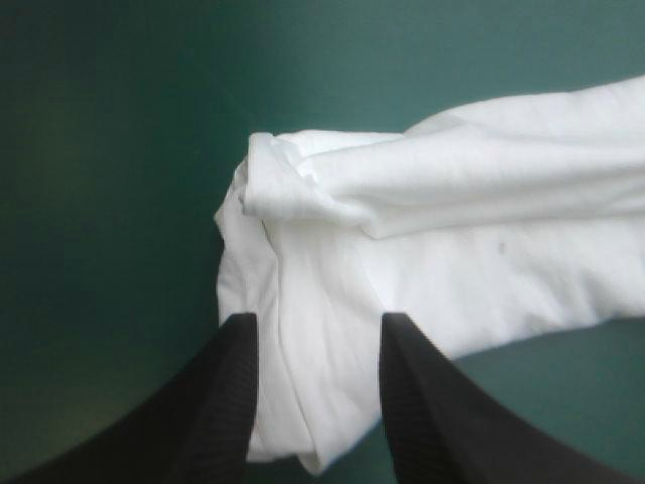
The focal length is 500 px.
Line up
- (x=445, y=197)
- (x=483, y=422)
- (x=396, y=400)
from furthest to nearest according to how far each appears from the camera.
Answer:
(x=445, y=197) > (x=396, y=400) > (x=483, y=422)

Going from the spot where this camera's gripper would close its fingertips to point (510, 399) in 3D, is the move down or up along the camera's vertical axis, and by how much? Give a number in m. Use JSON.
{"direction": "down", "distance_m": 0.054}

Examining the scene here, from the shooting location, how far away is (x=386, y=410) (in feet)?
0.365

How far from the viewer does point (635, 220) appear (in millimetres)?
249

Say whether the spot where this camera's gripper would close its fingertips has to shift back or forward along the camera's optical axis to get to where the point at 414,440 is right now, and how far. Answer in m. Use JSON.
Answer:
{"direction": "back", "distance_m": 0.032}

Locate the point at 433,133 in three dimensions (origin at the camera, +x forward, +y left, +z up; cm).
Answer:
(24.4, -5.6, 4.1)

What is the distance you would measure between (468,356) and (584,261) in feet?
0.241

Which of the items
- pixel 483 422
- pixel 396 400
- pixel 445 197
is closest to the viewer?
pixel 483 422

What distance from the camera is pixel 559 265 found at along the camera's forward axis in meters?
0.246

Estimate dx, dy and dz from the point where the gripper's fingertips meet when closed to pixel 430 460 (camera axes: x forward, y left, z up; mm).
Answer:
(-44, -15, -5)

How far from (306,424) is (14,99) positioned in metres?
0.236

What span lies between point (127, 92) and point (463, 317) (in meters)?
0.215

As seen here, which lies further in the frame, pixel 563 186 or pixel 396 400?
pixel 563 186

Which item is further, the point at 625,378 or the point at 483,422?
the point at 625,378

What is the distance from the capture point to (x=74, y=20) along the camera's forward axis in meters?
0.292

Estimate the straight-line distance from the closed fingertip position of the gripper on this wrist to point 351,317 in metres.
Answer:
0.106

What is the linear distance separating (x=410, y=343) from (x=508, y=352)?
0.540 ft

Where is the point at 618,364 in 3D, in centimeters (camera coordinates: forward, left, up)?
(23.8, -14.2, -7.0)

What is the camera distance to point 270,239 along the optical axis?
23.5cm

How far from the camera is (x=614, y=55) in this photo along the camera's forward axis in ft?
0.909

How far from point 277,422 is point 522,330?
12.2 centimetres

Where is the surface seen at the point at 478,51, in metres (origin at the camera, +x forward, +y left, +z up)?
(0.280, -0.089, 0.092)

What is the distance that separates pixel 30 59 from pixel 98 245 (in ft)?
0.389

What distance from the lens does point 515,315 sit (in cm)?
23.9

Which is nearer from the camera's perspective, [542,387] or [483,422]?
[483,422]

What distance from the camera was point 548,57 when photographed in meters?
0.278

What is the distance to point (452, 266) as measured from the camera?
0.237 metres
